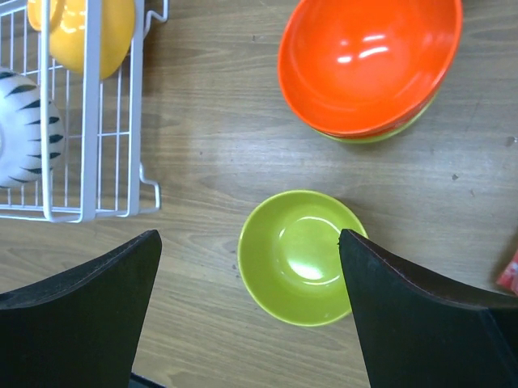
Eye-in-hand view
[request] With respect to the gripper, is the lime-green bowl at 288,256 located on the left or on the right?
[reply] right
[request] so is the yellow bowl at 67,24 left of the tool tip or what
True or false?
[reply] true
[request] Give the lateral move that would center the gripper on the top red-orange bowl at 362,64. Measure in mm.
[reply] right 76
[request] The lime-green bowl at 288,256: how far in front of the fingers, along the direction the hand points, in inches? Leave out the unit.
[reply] 2.9
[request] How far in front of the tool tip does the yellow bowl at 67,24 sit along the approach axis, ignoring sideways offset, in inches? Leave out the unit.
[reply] 8.9
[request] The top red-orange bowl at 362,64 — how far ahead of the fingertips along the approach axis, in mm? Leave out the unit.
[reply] 127
